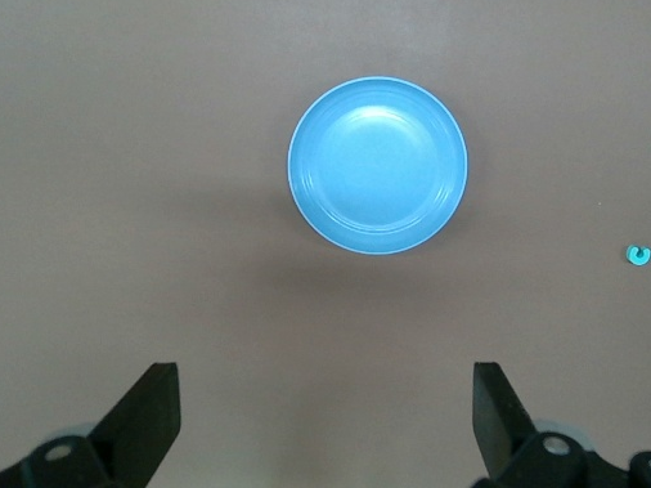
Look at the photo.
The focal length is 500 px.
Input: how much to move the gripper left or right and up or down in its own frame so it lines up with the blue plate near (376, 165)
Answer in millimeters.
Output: right: 29 mm; up: 48 mm
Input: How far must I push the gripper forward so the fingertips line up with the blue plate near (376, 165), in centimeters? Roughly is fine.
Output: approx. 41 cm
